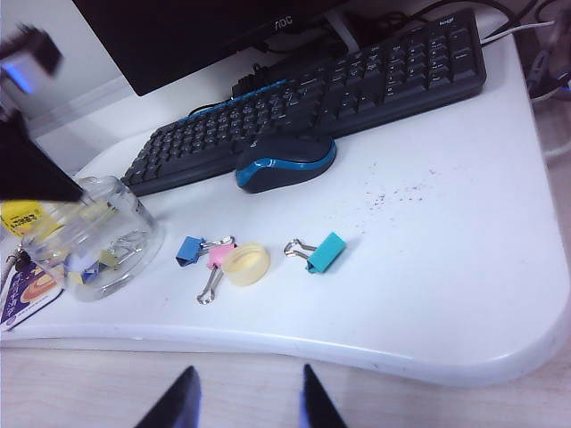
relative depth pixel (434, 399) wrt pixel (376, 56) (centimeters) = -20.1
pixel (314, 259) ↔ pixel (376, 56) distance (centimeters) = 27.0
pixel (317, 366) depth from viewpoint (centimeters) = 26.7
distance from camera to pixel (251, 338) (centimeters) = 24.1
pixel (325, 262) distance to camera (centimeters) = 24.7
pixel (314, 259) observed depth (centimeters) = 24.7
